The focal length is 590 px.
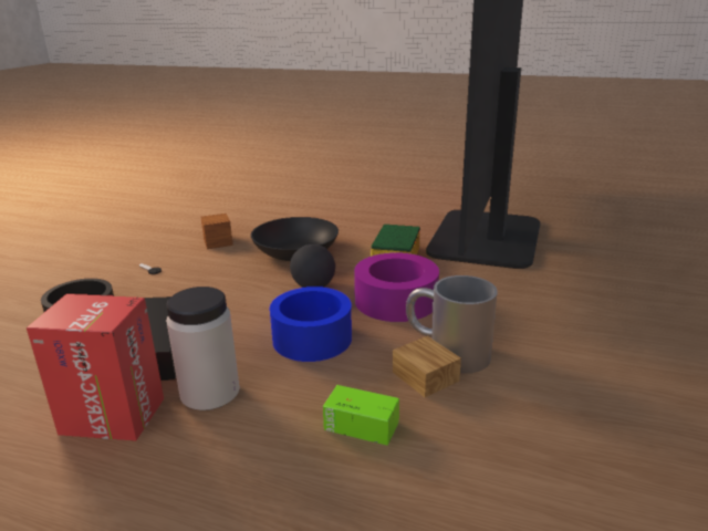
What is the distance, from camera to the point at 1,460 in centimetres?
55.7

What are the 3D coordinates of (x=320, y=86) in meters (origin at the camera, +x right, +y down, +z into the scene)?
(-0.151, -0.797, 2.642)

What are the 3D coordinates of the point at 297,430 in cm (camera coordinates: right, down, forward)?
(-5.7, 16.4, 58.7)

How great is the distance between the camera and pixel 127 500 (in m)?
0.511

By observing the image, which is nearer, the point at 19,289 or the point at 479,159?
the point at 479,159

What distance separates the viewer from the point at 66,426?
581mm

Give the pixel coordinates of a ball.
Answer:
(312,266)

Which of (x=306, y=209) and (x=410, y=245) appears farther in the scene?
(x=306, y=209)

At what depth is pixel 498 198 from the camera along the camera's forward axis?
3.144ft

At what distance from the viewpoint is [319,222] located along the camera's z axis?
101.9 cm

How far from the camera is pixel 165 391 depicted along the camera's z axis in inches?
25.58

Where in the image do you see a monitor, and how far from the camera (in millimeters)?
[489,149], 881 millimeters

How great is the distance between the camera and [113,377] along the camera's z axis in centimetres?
54.7

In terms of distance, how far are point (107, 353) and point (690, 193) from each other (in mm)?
1169

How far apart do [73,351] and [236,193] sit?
2.550ft

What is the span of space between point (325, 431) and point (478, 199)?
410 millimetres

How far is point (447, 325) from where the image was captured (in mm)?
651

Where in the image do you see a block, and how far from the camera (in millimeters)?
(426, 365), 631 millimeters

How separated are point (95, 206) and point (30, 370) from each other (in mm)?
601

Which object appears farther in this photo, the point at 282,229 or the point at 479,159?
the point at 282,229
